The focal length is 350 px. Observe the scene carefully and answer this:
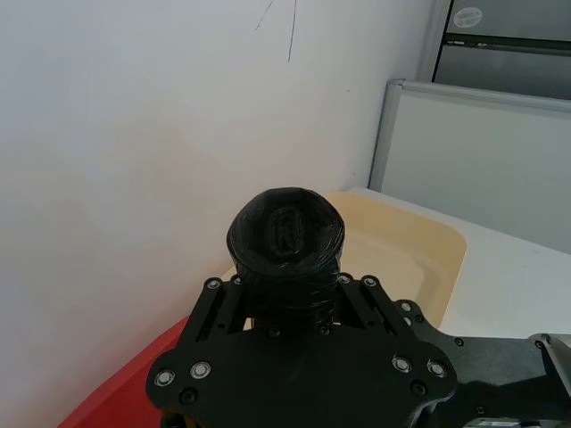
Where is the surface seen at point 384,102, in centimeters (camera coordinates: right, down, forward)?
(24.7, -27.7, 86.3)

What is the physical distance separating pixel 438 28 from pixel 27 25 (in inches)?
41.07

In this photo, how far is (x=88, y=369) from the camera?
1.178ft

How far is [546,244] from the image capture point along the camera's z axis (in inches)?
32.62

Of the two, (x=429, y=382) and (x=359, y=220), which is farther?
(x=359, y=220)

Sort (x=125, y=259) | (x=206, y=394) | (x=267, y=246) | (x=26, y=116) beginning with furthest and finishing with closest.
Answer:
(x=125, y=259), (x=26, y=116), (x=267, y=246), (x=206, y=394)

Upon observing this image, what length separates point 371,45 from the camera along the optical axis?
27.04 inches

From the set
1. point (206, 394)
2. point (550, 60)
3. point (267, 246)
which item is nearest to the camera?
point (206, 394)

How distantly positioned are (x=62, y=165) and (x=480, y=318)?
562 mm

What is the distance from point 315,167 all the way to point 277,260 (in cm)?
54.0

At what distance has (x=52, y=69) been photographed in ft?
0.809

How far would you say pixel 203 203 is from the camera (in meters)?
0.429

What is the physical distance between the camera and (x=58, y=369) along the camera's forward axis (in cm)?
32.9

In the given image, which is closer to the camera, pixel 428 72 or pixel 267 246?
pixel 267 246

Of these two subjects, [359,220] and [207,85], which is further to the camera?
[359,220]

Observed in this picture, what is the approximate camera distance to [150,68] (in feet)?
1.017

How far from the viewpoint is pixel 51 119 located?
0.257m

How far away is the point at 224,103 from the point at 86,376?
328 mm

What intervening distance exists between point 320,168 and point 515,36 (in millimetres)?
741

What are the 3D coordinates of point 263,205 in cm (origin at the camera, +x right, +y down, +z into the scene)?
(-0.8, -0.4, 13.6)

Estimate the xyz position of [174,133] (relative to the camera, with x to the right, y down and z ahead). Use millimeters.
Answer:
(-112, -83, 357)

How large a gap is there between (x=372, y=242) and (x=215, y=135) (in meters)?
0.385

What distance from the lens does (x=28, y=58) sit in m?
0.233
